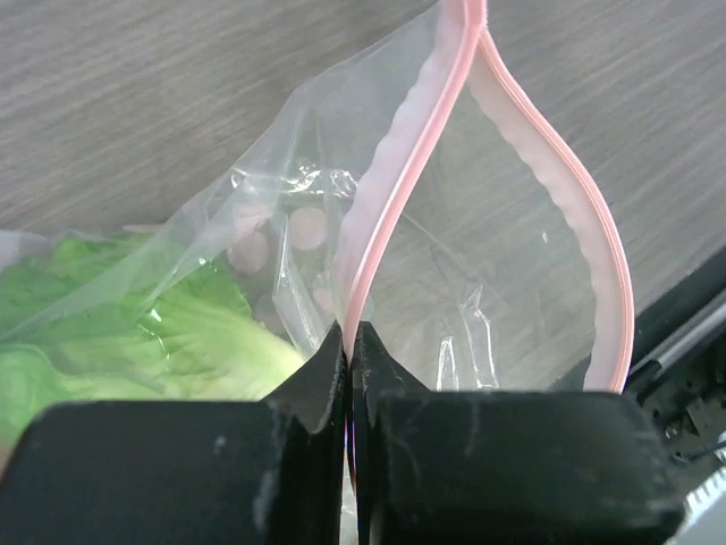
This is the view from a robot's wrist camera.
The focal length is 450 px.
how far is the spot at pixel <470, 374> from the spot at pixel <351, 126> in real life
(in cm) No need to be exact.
19 cm
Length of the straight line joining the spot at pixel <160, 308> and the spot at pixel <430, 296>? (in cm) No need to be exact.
17 cm
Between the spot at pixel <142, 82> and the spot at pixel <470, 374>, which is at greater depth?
the spot at pixel <470, 374>
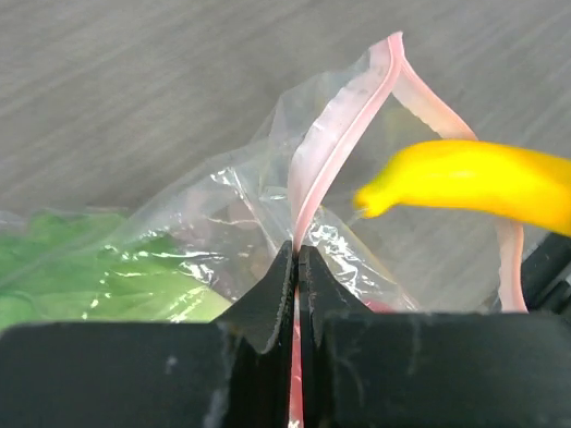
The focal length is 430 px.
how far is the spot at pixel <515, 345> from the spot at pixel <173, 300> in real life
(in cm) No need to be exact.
27 cm
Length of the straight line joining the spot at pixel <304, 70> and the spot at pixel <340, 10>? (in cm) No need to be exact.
7 cm
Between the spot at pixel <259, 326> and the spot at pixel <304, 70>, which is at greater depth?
the spot at pixel <304, 70>
